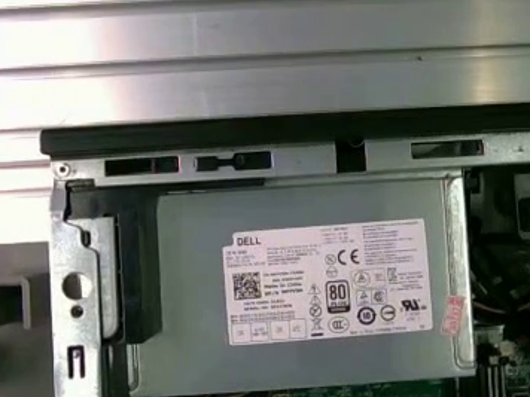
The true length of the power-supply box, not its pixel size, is 10.9 cm.
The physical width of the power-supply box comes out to 7.5 cm.
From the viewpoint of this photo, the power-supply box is 22.3 cm away.
